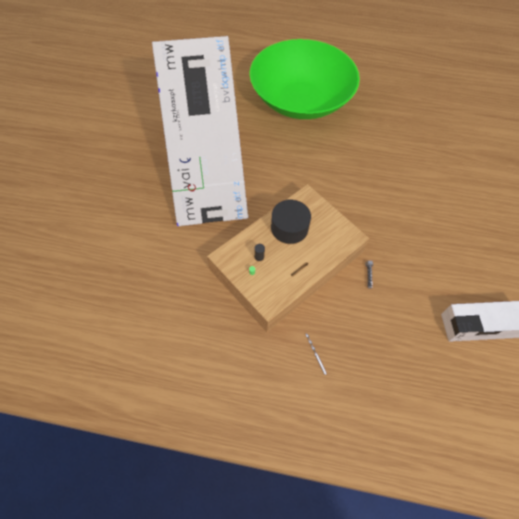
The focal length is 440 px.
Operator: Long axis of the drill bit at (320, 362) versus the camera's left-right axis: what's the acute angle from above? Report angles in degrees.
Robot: about 68°
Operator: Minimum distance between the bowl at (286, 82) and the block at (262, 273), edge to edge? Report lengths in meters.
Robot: about 0.12 m
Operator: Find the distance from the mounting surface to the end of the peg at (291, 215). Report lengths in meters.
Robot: about 0.03 m
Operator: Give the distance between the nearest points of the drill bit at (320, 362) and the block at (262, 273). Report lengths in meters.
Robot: about 0.03 m
